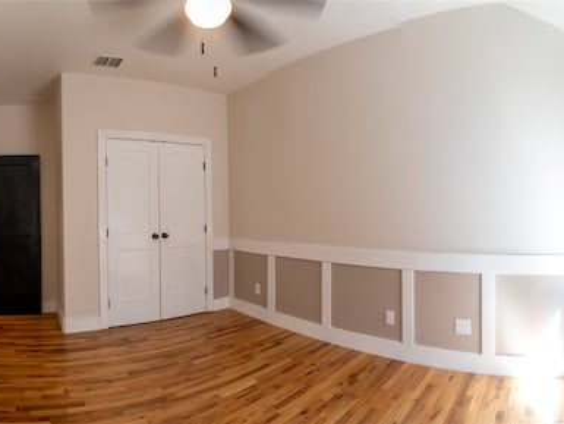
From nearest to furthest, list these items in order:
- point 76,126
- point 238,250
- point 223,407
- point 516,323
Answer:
point 223,407
point 516,323
point 76,126
point 238,250

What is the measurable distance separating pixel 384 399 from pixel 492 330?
3.18ft

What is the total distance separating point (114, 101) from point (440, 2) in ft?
10.1

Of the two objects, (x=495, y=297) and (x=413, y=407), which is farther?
(x=495, y=297)

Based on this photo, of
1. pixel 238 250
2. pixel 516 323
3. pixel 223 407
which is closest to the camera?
pixel 223 407

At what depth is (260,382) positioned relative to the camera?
2.88 metres

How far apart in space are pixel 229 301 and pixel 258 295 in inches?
23.1

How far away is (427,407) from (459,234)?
4.00ft

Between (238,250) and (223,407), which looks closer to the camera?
(223,407)

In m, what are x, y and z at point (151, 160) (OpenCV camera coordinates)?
(-1.40, -0.55, 4.49)

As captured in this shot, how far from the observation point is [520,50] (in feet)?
9.62

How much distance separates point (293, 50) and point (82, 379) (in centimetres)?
310

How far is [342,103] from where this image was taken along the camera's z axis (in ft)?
12.1

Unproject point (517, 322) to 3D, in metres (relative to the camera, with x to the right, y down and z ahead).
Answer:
(1.60, 0.75, 3.00)

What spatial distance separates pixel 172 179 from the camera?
4.62m

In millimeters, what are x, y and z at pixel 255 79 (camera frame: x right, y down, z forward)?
(-286, -1393, 4495)

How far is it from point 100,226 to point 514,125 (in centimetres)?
368

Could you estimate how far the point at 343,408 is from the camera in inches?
99.1

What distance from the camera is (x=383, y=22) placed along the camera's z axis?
3.25 metres

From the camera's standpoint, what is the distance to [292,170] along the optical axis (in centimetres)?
413

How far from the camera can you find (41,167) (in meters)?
4.99

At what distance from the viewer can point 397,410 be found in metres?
2.51

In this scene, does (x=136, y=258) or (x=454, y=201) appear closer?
(x=454, y=201)
